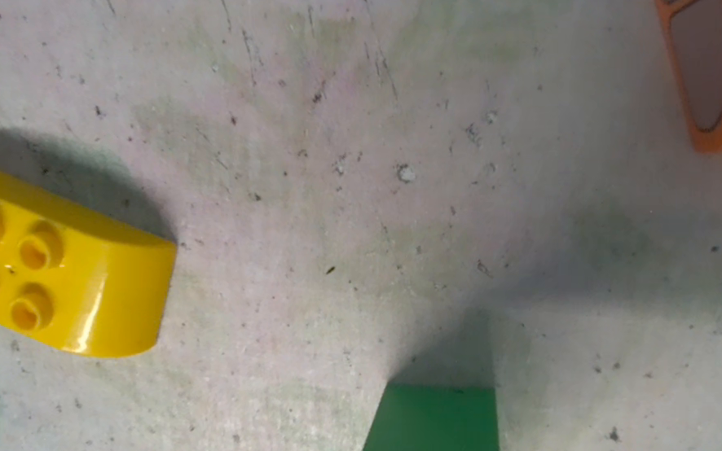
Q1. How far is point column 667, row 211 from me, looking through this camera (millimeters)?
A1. 136 mm

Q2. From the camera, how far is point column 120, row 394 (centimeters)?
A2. 17.4 cm

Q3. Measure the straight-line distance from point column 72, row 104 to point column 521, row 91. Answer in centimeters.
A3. 12.1 cm

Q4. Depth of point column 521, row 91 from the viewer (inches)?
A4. 5.5 in

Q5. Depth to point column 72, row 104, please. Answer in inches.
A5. 6.4 in

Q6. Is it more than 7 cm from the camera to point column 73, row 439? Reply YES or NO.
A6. YES

